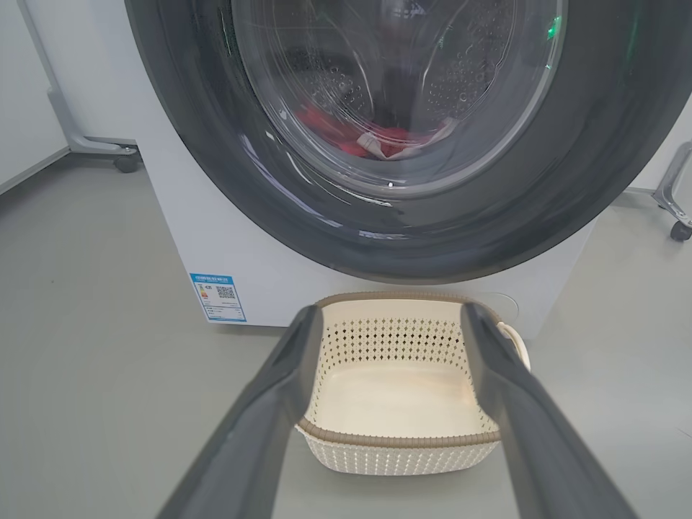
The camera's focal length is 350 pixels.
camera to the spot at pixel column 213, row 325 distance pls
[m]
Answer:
0.651
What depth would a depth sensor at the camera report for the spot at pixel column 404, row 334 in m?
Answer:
0.541
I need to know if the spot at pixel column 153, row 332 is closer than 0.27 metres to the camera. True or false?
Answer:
false
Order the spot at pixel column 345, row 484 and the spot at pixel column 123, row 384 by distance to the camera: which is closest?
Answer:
spot at pixel column 345, row 484
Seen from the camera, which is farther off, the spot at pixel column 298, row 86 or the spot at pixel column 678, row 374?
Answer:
spot at pixel column 678, row 374
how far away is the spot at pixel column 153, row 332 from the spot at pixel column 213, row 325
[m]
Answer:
0.098
